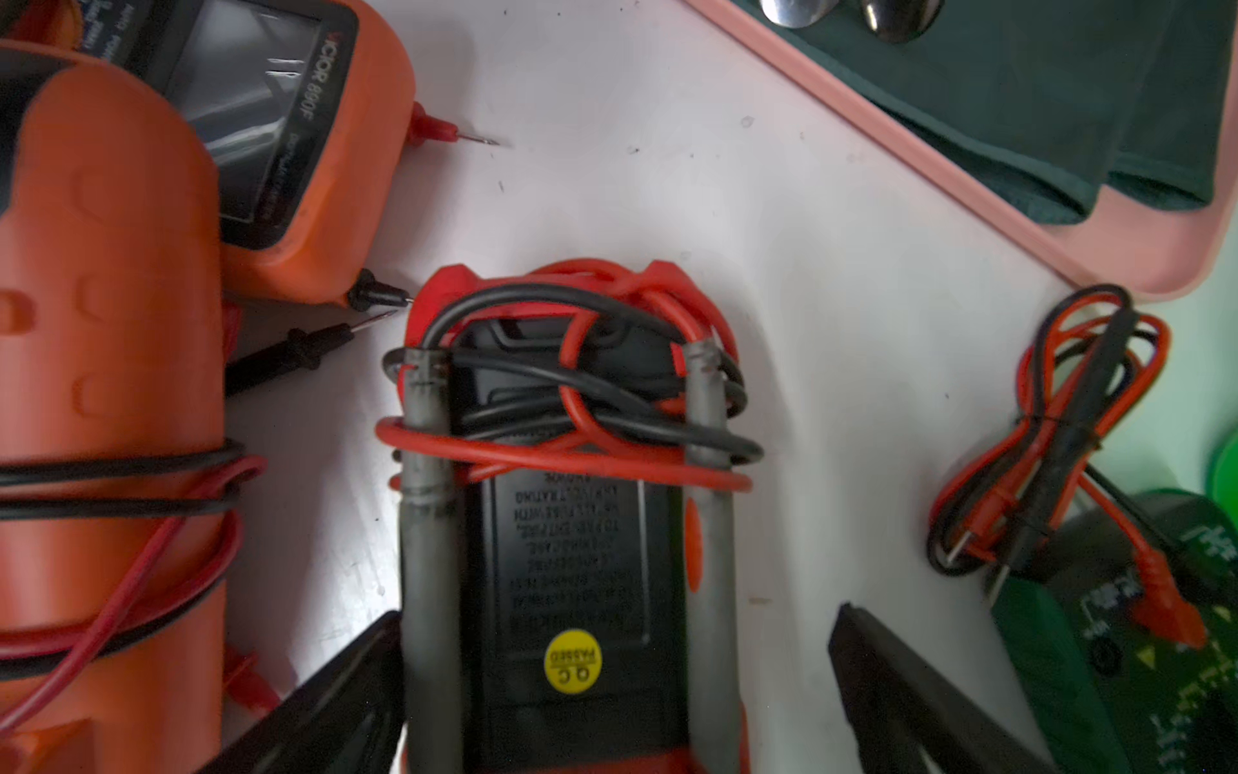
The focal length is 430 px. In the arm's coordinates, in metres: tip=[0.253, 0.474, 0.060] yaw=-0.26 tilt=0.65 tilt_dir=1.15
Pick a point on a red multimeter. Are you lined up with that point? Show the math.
Red multimeter: pixel (570, 536)
Spot straight below the gripper: (623, 631)
Gap right in the image ≈ -0.012 m
Gap up in the image ≈ 0.019 m
Image right, in the arm's axes = (cos(yaw), sin(yaw)) = (cos(-0.26), sin(-0.26)) = (0.966, -0.257)
Image up, in the arm's axes = (-sin(yaw), cos(yaw)) = (0.257, 0.966)
Move = gap right · image right + gap up · image up = -0.012 · (0.966, -0.257) + 0.019 · (0.257, 0.966) = (-0.007, 0.021) m
New position = tip + move = (0.253, 0.474) + (-0.007, 0.021) = (0.246, 0.495) m
Length of the move = √((-0.007)² + 0.021²) = 0.022 m
Lined up (within 0.02 m)? 0.022 ≥ 0.02, so no
